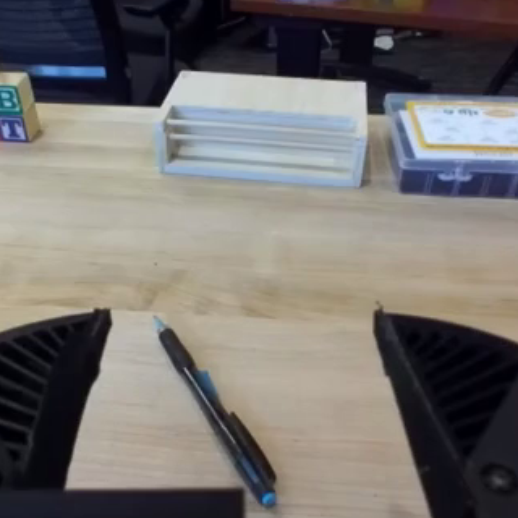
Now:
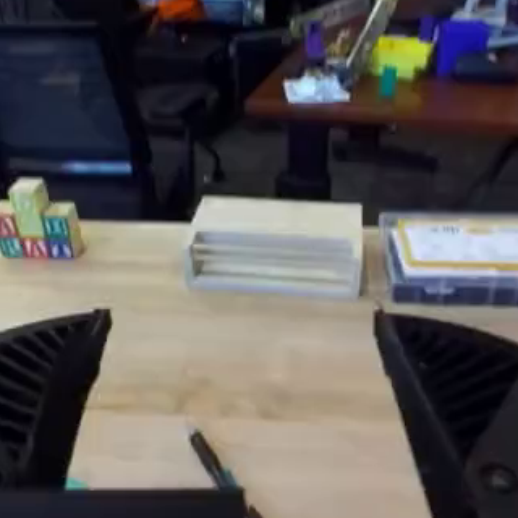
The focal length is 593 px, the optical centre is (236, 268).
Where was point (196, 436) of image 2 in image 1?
[167, 333]
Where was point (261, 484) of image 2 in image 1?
[244, 389]
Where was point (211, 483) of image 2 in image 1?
[183, 386]
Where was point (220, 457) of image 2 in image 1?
[195, 356]
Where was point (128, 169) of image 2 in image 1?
[102, 73]
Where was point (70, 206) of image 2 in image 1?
[22, 76]
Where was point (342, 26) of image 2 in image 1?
out of view
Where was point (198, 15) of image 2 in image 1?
out of view
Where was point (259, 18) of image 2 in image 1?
out of view
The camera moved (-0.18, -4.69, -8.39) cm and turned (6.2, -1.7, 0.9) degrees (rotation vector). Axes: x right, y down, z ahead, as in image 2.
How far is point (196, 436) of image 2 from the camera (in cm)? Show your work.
Same point in image 1: (167, 333)
Lens distortion: small
Corrected for the turn = (167, 333) rotated by (-6.2, 1.7, -0.9) degrees = (185, 400)
Shift in y = 400 - 436 = -36 px
Pixels from centre = 400 - 268 = 132 px
Depth = (focal length · move down - pixels from centre · move ahead) / shift = (593 · (-4.69) - 132 · (-8.39)) / (-36) = (-2781.17 - (-1107.48)) / (-36) = -1673.69 / (-36) = 46.5 cm
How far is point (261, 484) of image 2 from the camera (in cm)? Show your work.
Same point in image 1: (244, 389)
Lens distortion: small
Corrected for the turn = (244, 389) rotated by (-6.2, 1.7, -0.9) degrees = (265, 457)
Shift in y = 457 - 484 = -27 px
Pixels from centre = 457 - 268 = 189 px
Depth = (focal length · move down - pixels from centre · move ahead) / shift = (593 · (-4.69) - 189 · (-8.39)) / (-27) = (-2781.17 - (-1585.71)) / (-27) = -1195.46 / (-27) = 44.3 cm
